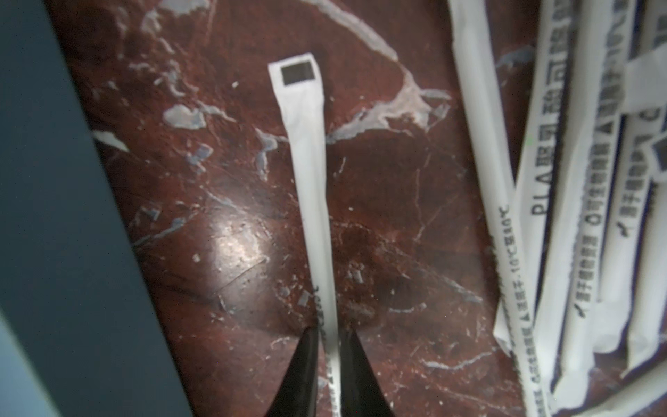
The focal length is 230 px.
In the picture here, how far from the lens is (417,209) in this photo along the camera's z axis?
3.47 inches

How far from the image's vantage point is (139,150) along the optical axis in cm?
8.0

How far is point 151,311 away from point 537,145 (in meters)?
0.154

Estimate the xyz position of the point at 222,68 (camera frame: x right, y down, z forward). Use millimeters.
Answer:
(-34, -40, 74)

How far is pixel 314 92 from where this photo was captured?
0.074 m

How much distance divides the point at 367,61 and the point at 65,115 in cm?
9.1

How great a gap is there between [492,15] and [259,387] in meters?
0.162

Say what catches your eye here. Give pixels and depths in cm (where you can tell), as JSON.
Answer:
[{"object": "box wall", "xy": [54, 216]}, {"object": "single straw", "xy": [310, 180], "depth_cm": 8.1}]

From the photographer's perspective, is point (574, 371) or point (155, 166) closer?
point (155, 166)

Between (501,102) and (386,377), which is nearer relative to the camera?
(501,102)

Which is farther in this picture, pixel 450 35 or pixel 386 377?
pixel 386 377

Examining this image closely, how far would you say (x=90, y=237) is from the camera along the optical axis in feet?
0.236

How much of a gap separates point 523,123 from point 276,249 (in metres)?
0.098

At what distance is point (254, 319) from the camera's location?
9.9 cm

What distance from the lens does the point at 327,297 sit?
0.093m

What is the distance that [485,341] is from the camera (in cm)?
10.5

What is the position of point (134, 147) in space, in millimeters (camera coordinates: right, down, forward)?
(-66, -19, 80)

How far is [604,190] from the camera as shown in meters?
0.082
